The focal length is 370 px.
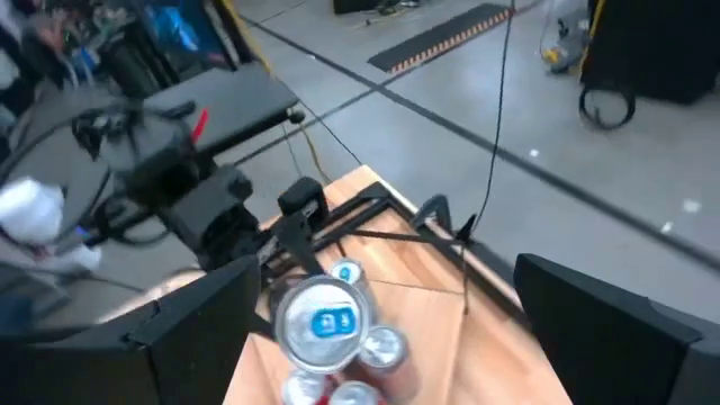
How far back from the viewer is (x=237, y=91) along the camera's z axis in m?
1.196

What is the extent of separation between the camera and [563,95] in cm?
234.2

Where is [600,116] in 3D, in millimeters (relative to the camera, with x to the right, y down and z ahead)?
(1403, -509, 2084)

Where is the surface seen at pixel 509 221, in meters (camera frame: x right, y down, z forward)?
(0.733, 0.080, 1.755)

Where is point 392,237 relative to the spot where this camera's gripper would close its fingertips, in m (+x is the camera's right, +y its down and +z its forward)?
(0.063, 0.052, 0.661)

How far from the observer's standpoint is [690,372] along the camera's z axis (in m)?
0.057

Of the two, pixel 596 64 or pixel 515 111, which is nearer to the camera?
pixel 596 64

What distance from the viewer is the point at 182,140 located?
32.0cm

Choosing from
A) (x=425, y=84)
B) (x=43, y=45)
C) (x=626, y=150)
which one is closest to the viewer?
(x=626, y=150)

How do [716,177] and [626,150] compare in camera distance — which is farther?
[626,150]

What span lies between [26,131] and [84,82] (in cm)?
85.6

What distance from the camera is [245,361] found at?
0.657 m

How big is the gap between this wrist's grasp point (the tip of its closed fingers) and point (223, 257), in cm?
24.1

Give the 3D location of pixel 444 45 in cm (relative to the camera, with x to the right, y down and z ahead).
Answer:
(78.8, -143.2, 326.4)

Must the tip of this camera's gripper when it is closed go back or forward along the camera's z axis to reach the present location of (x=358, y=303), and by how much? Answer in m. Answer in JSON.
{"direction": "forward", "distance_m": 0.098}

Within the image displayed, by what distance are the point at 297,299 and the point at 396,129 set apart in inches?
95.33

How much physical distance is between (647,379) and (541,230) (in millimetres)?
1798

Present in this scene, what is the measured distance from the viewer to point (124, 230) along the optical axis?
999 mm

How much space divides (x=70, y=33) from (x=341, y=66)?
2.620 m

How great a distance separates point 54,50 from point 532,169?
4464mm

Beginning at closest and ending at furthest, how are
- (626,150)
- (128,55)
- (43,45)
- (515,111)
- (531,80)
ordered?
(626,150) → (515,111) → (531,80) → (128,55) → (43,45)

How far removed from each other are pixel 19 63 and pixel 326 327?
195.74 inches

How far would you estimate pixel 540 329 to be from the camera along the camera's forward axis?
95 mm

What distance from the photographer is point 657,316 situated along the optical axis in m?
0.066

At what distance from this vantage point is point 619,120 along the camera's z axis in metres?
2.017

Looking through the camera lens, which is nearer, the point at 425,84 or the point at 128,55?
the point at 425,84

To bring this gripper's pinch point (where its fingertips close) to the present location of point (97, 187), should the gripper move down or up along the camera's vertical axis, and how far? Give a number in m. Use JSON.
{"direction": "up", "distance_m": 0.072}
